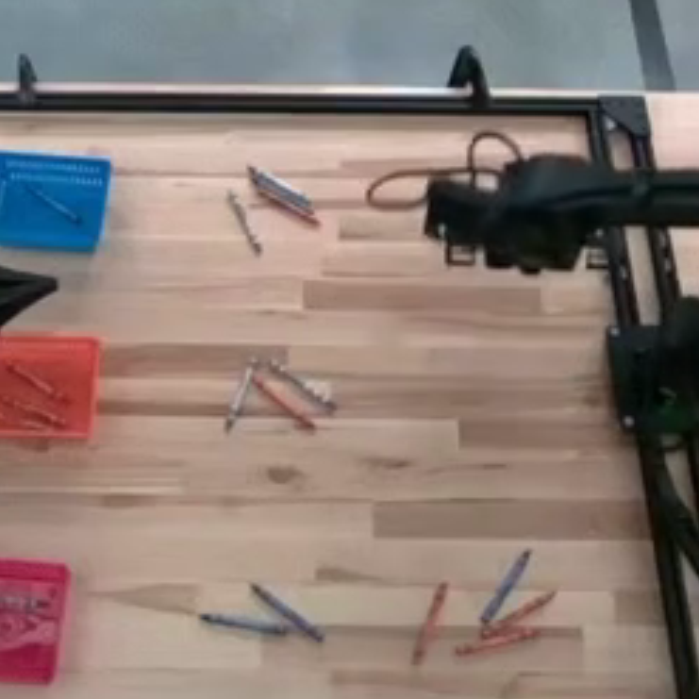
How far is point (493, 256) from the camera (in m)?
0.98
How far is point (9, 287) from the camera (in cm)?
90.0
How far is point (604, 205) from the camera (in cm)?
76.3
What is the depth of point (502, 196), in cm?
85.5
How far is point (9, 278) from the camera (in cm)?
88.9
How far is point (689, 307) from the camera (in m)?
0.91
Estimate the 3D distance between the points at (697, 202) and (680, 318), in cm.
23.0
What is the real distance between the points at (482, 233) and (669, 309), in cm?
24.8
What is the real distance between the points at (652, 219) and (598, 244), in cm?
19.5
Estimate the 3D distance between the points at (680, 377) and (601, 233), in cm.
16.6
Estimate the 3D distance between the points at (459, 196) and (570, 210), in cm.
12.1
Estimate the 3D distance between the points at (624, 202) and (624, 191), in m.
0.01
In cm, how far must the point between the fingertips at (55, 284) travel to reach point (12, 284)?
4.1
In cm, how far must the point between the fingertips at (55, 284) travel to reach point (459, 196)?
40.7
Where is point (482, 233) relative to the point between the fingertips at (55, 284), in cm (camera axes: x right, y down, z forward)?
41.2, -5.0, -5.6
